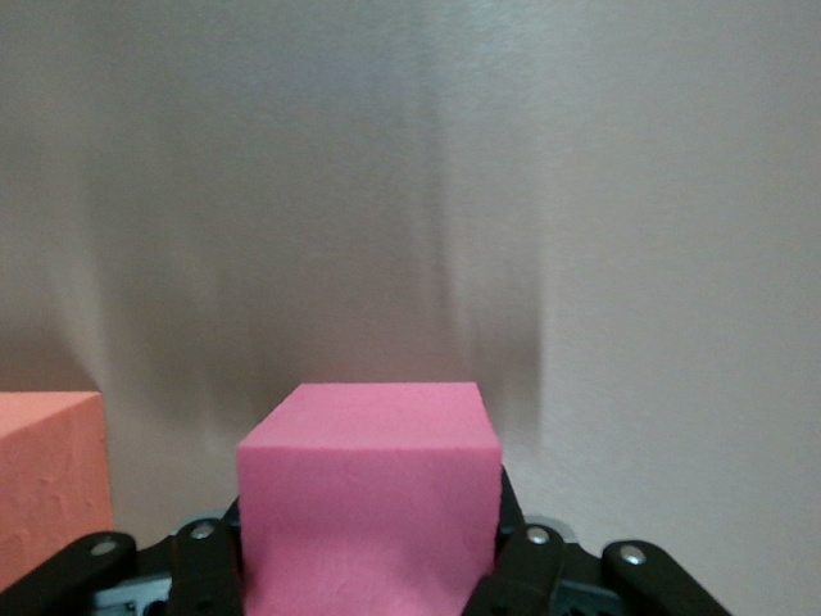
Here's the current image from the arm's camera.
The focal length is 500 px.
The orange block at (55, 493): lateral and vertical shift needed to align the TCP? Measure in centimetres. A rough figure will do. left by 10, then up by 1
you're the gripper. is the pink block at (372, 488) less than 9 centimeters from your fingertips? yes
